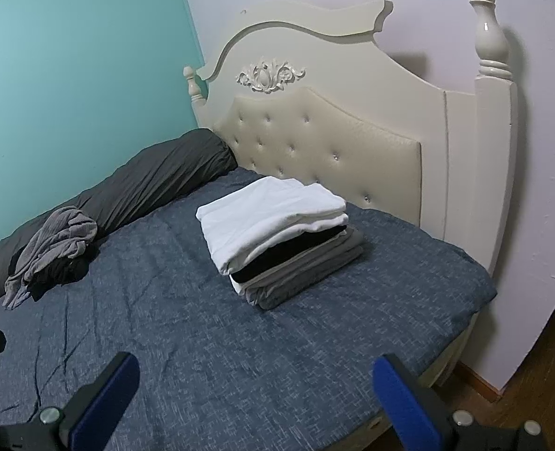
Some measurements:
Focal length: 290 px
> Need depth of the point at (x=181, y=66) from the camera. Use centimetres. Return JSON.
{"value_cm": 134.2}
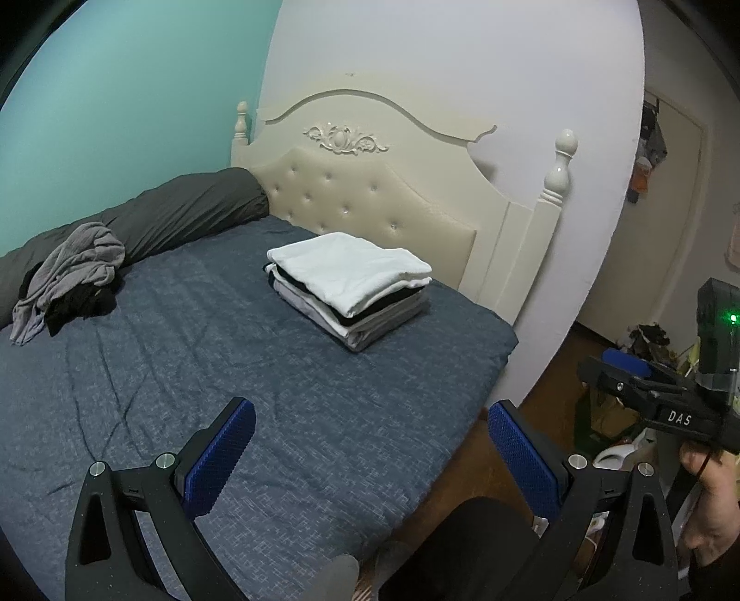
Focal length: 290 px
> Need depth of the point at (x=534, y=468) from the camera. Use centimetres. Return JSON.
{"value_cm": 7.3}
